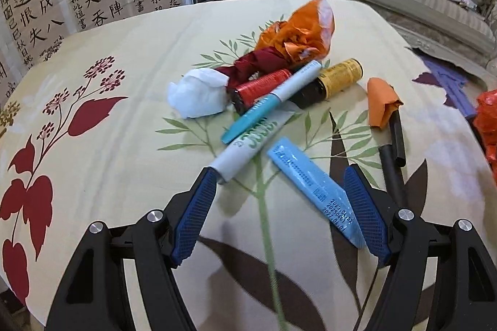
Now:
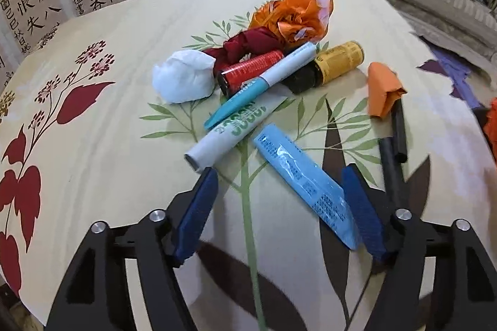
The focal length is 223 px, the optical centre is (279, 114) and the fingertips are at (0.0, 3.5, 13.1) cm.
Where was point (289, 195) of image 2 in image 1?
[302, 200]
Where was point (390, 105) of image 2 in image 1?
[388, 116]
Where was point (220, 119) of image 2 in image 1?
[238, 133]
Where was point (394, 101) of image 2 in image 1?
[392, 112]
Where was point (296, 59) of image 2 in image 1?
[303, 77]
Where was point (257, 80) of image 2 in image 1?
[270, 97]
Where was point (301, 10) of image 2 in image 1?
[305, 31]
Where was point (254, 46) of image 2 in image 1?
[263, 65]
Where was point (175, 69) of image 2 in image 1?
[192, 86]
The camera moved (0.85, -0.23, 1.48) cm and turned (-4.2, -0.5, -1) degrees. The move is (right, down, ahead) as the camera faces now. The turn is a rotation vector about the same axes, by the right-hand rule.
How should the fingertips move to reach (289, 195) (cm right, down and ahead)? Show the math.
Match in image 1: (302, 200)
Lens distortion: too large to triangulate
Depth by eye ≈ 12.3 cm
Right of the camera ≈ 0.6 cm
Down from the camera ≈ 4.7 cm
Offset = (right, down, depth) - fingertips = (0.6, 4.7, 12.3) - (0.0, 3.5, 13.1) = (0.6, 1.2, -0.8) cm
Would the fingertips close on that exact spot? yes
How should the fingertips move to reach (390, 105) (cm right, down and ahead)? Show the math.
Match in image 1: (388, 116)
Lens distortion: too large to triangulate
Depth by eye ≈ 14.4 cm
Right of the camera ≈ 7.8 cm
Down from the camera ≈ -0.6 cm
Offset = (right, down, depth) - fingertips = (7.8, -0.6, 14.4) - (0.0, 3.5, 13.1) = (7.8, -4.1, 1.3) cm
Would the fingertips close on that exact spot? no
